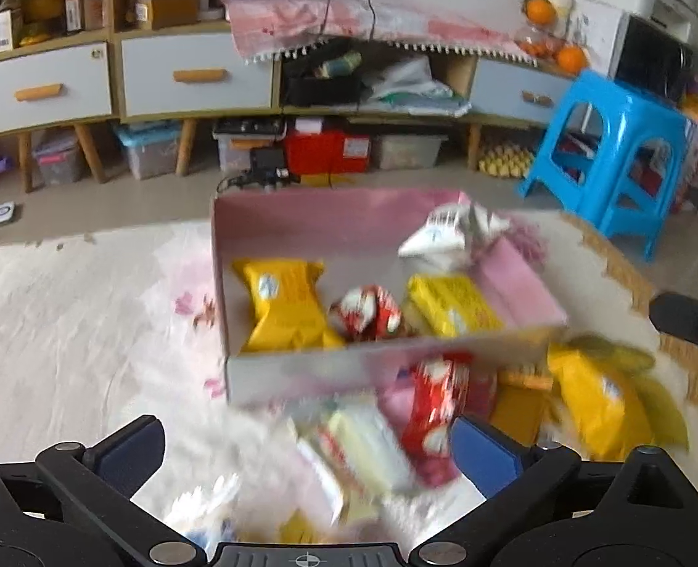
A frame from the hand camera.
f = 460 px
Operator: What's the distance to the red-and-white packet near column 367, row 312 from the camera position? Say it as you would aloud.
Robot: thirty-one centimetres
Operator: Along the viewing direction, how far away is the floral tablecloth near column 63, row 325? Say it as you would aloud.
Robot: thirty-one centimetres
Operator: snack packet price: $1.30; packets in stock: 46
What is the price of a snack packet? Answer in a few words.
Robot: $1.30
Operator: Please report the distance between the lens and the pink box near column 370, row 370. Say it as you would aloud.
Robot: twenty-eight centimetres
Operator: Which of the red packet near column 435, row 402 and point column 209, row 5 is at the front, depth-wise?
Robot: the red packet near column 435, row 402
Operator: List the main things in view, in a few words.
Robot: Open box, snack packets, table, stool, sideboard, oranges, storage bins
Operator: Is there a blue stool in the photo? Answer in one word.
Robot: Yes
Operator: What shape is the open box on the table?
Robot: The open box is rectangular.
